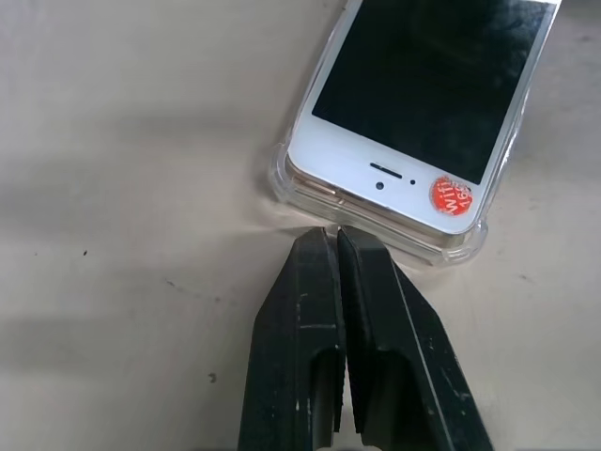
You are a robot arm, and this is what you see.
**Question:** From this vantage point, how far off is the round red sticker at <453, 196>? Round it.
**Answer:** 10 cm

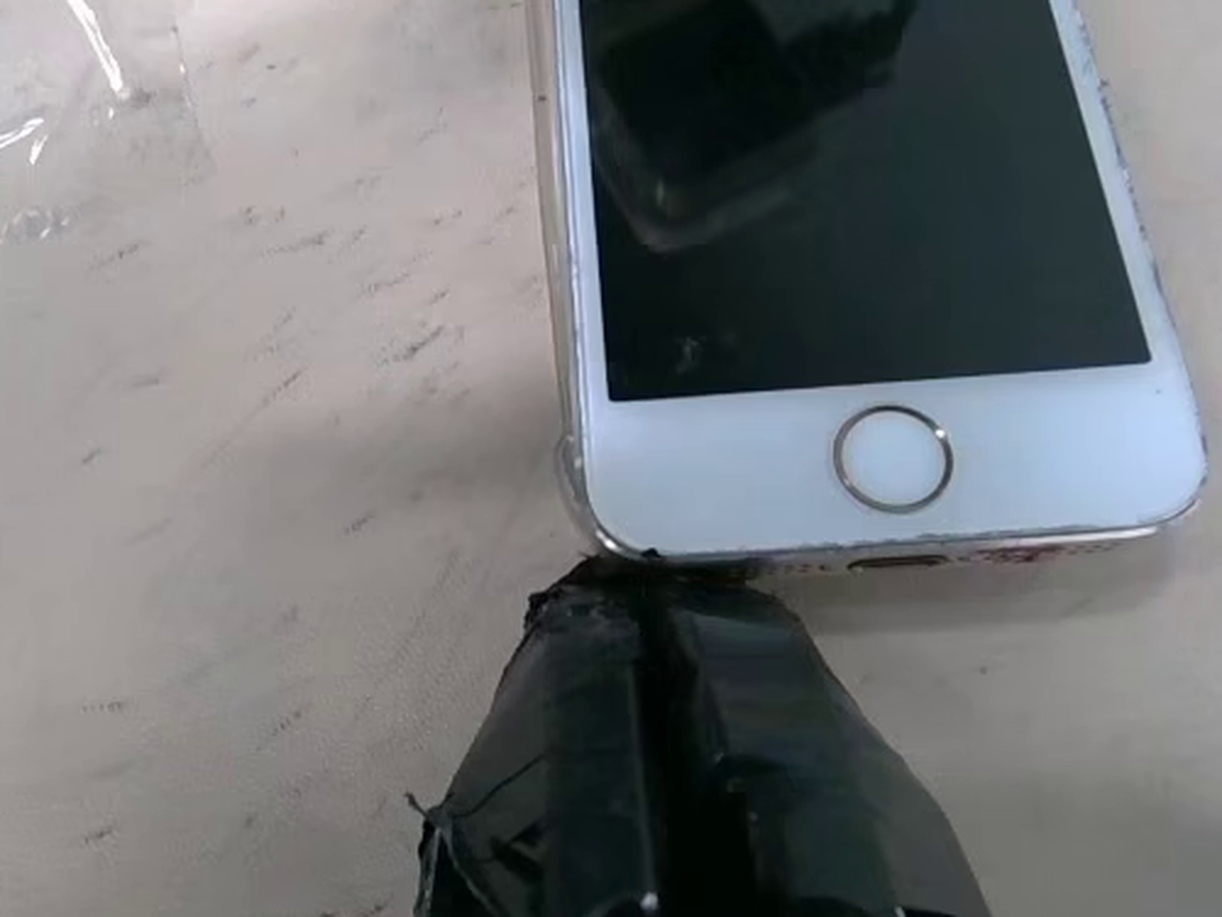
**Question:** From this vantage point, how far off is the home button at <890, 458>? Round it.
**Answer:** 9 cm

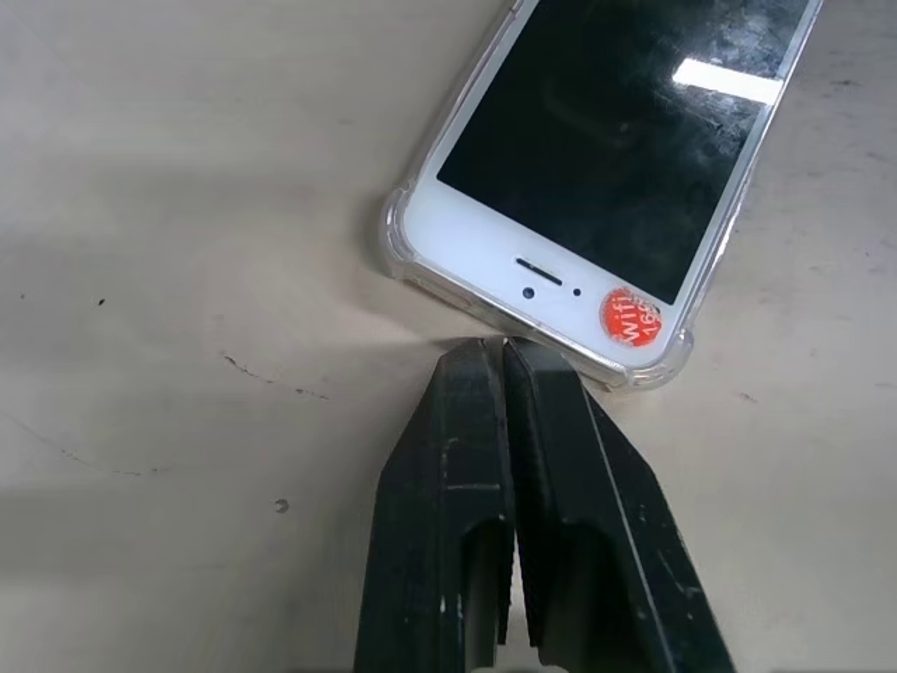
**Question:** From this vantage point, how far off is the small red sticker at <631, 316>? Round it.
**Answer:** 10 cm

